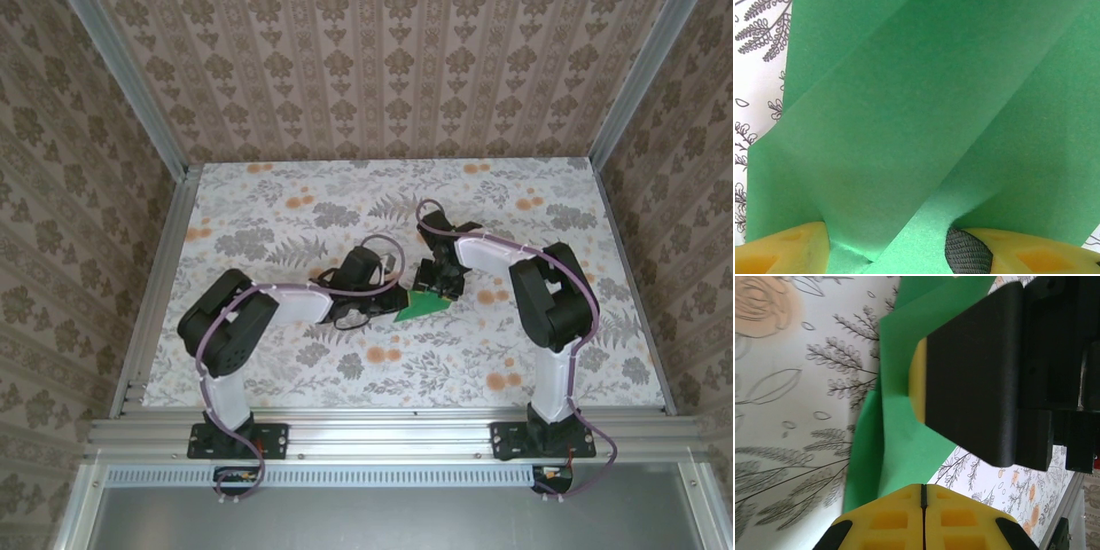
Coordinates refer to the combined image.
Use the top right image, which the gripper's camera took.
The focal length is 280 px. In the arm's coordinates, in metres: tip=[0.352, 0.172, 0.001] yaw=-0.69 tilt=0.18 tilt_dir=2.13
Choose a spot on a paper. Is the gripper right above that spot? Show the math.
Paper: at (935, 98)
Where the gripper would land: (898, 233)
Error right in the image ≈ 0.011 m
Error up in the image ≈ 0.048 m
Image right, in the arm's axes = (cos(yaw), sin(yaw)) = (cos(-0.69), sin(-0.69)) = (0.771, -0.637)
Image up, in the arm's axes = (-sin(yaw), cos(yaw)) = (0.637, 0.771)
Move = error right × image right + error up × image up = 0.011 × (0.771, -0.637) + 0.048 × (0.637, 0.771) = (0.039, 0.030) m
New position = tip + move = (0.352, 0.172) + (0.039, 0.030) = (0.391, 0.202) m
Length of the move = √(0.039² + 0.030²) = 0.049 m
Lined up (within 0.02 m)? 0.049 ≥ 0.02, so no
